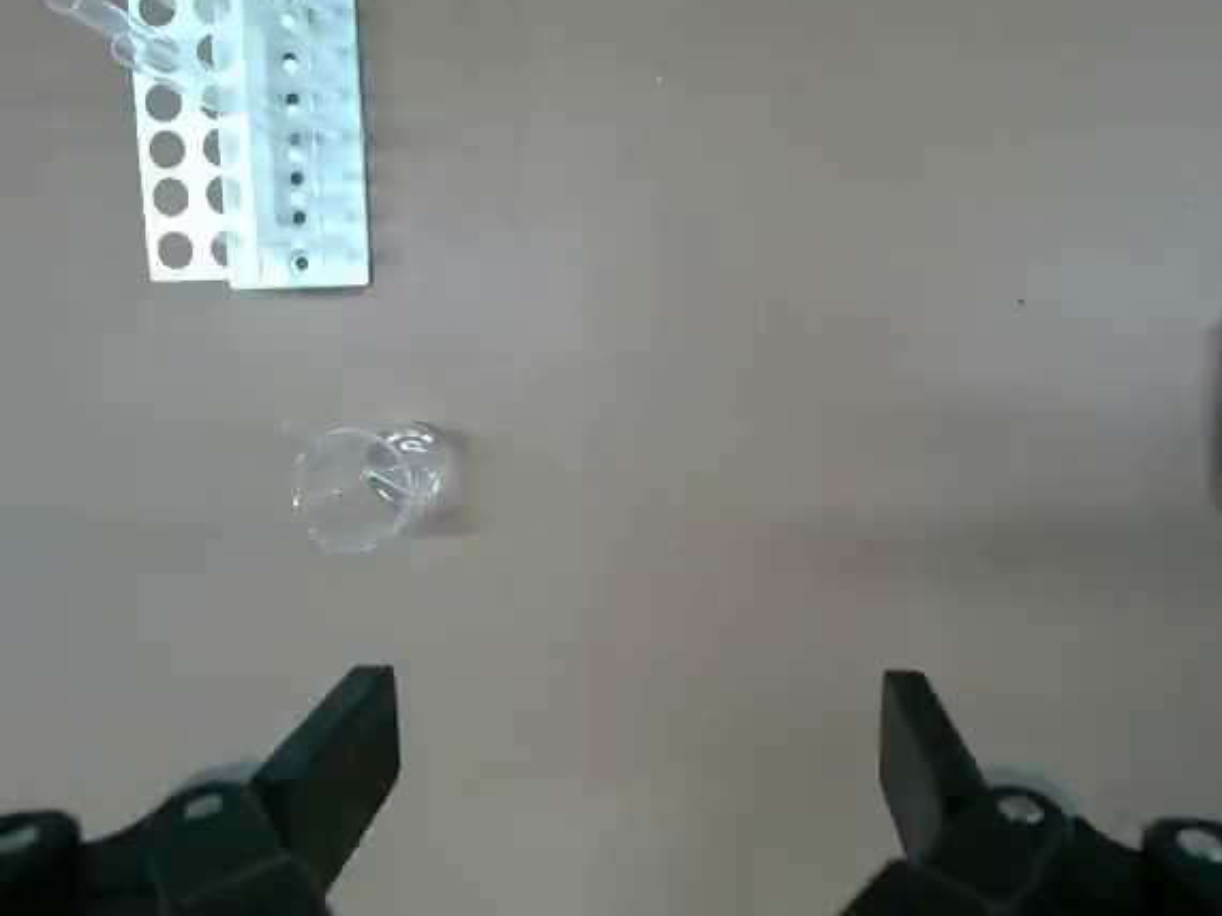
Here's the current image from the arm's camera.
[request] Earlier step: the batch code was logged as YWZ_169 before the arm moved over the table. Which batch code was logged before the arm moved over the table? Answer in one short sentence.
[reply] The batch code logged was YWZ_169.
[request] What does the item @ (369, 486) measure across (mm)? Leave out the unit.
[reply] 87
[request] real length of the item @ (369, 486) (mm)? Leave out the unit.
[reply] 123
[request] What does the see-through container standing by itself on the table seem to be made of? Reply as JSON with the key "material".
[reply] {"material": "clear glass or clear plastic"}
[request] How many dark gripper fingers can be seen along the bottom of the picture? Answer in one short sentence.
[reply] There are two dark gripper fingers.
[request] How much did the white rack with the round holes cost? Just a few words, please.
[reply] Can't tell from the photo.
